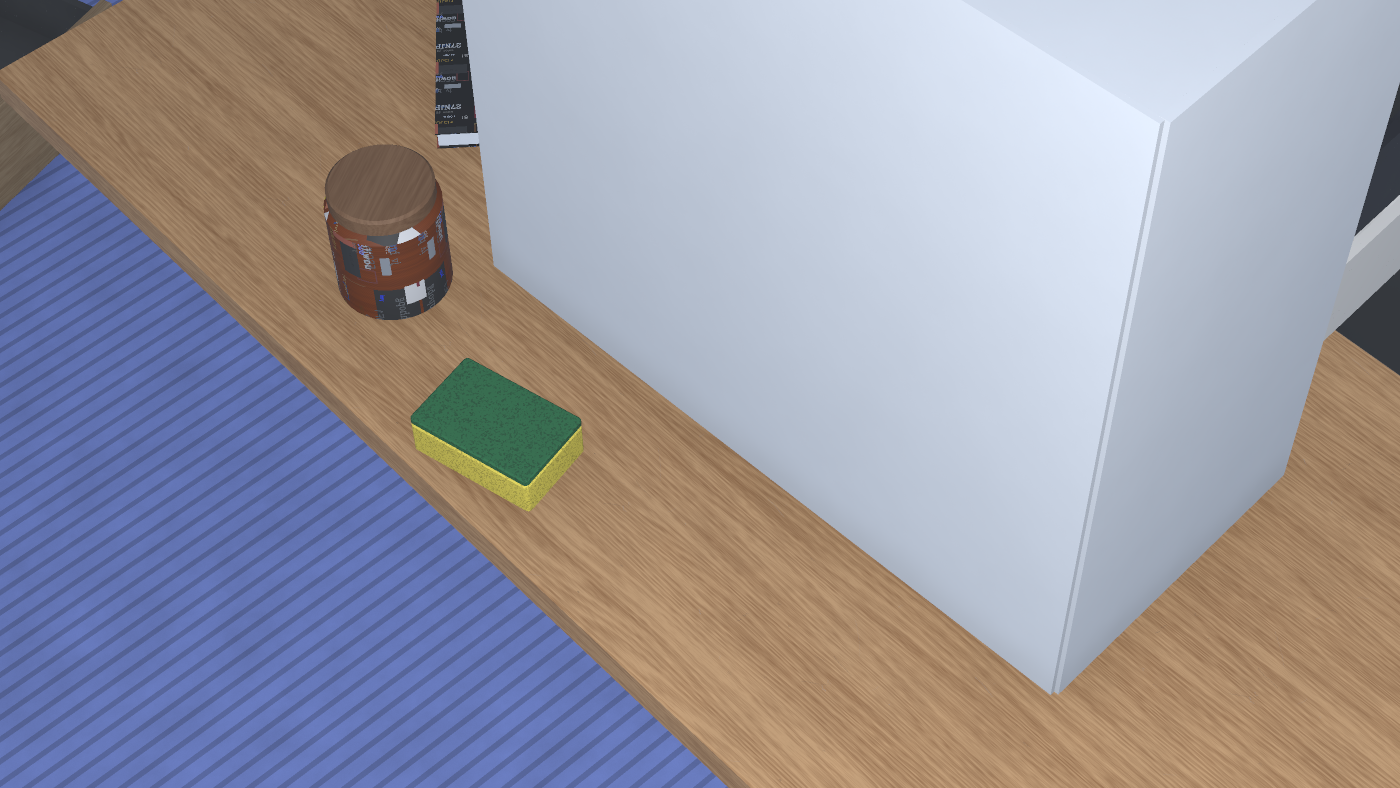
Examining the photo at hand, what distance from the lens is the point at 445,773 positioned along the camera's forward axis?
7.325ft

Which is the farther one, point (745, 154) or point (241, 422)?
point (241, 422)

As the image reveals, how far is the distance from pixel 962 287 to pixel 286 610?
46.44 inches

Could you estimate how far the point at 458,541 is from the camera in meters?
2.39

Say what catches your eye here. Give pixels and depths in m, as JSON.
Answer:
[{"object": "sponge", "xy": [497, 434], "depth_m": 1.612}]

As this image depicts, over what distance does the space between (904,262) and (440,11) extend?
2.162ft

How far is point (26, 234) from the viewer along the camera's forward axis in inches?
104.23

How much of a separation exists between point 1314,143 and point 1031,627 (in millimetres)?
360

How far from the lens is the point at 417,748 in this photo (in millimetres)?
2249

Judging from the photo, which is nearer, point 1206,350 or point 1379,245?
point 1206,350

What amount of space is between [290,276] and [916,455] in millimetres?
518

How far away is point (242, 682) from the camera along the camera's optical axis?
229.5cm

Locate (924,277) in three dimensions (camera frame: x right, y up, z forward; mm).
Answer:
(124, 64, 1349)

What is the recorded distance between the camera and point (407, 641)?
2321 mm

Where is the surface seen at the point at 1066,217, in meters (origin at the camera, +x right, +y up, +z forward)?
(0.183, 0.088, 1.223)

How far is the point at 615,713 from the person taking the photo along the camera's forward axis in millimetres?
2269

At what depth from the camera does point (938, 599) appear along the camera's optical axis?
1.56 meters
